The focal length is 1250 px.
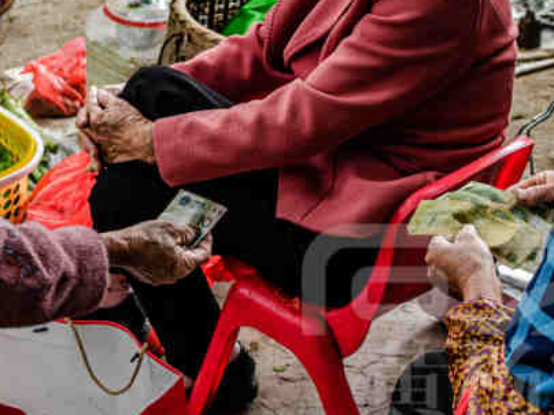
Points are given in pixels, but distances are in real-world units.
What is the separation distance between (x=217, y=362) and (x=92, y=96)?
63 centimetres

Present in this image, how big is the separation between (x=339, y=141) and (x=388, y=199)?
150 mm

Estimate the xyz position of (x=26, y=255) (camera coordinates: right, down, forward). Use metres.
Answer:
(-0.37, 0.07, 1.82)

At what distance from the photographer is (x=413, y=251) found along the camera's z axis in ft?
7.90

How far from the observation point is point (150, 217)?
2.60 metres

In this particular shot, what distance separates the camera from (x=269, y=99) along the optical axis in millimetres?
2475

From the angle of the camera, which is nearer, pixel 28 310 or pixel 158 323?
pixel 28 310

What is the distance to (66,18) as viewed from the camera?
473 centimetres

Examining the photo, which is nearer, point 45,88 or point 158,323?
point 158,323

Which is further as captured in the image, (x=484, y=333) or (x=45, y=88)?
(x=45, y=88)

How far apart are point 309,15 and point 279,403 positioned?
3.07ft

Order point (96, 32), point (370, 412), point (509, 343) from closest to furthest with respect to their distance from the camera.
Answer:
point (509, 343) → point (370, 412) → point (96, 32)

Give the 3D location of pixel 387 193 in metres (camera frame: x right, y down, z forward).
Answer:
(0.21, -0.03, 2.42)

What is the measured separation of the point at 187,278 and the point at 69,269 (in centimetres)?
79

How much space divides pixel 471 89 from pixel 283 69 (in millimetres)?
556

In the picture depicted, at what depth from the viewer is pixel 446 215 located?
2.27m

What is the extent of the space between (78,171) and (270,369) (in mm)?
688

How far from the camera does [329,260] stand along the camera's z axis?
8.07 feet

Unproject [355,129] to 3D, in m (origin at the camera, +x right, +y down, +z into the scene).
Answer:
(0.15, -0.15, 2.43)

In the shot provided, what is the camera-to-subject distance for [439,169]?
2.49 meters

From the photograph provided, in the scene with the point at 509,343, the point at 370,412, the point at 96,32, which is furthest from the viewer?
the point at 96,32

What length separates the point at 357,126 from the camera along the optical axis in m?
2.42

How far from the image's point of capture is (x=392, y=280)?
2401 mm
